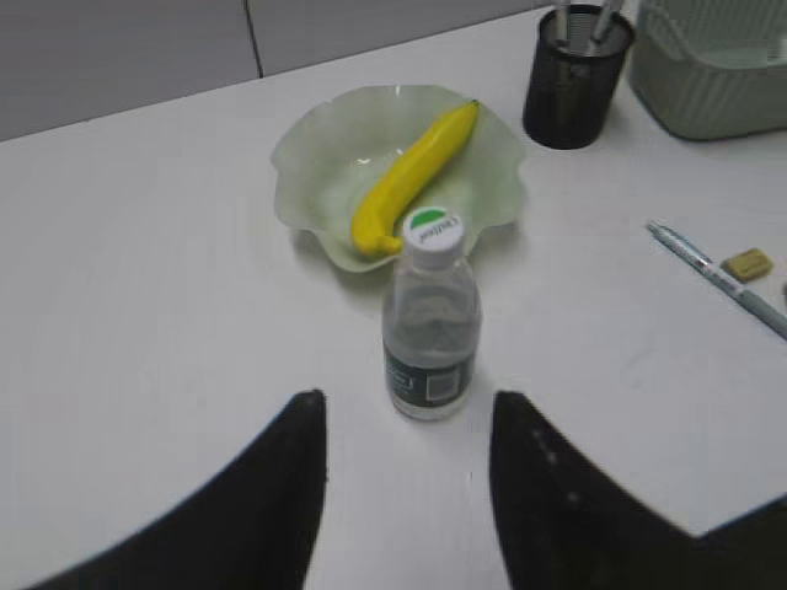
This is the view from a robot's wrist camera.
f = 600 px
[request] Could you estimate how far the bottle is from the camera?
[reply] Roughly 0.326 m.
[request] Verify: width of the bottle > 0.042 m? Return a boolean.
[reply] True
